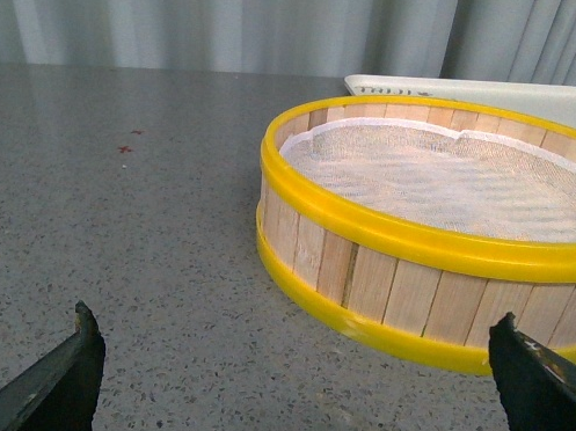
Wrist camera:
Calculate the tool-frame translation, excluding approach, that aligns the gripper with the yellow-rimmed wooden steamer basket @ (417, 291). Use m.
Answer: right by 0.062m; down by 0.046m
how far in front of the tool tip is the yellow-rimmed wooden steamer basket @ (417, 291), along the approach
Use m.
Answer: approximately 0.081m
